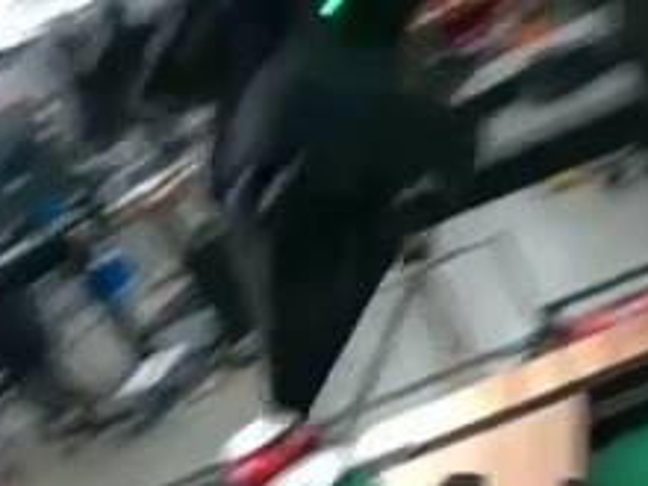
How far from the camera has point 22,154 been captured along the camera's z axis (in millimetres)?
4393

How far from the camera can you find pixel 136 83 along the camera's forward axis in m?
0.29

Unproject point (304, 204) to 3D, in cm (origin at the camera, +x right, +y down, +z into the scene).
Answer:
(-0.5, -1.1, 29.5)

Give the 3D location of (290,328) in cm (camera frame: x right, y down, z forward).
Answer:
(-1.0, 2.8, 30.8)

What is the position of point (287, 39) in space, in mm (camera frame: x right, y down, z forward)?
(-10, -61, 302)

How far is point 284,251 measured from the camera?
301 millimetres

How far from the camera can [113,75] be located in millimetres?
290

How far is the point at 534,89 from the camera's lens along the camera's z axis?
3.802ft

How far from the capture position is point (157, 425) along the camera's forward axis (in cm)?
434.3

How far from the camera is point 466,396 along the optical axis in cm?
84.5

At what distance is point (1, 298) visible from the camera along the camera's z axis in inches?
174.30

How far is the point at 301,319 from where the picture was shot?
308 mm

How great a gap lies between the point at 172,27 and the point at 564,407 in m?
0.46
